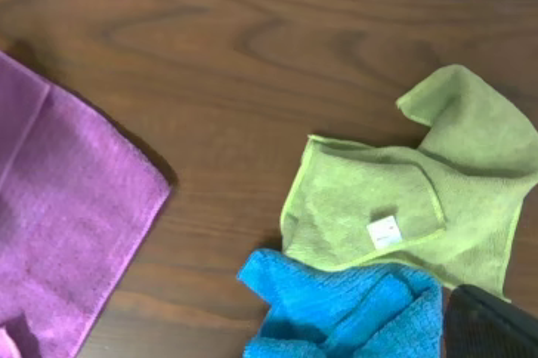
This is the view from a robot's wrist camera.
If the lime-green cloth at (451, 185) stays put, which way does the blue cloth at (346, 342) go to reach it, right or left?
right

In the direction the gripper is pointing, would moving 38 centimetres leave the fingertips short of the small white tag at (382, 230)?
No

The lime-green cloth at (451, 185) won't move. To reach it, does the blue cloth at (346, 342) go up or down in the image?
up

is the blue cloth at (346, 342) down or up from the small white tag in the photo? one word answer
down

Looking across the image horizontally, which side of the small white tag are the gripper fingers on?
left

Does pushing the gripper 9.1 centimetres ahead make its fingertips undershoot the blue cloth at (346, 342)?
Yes

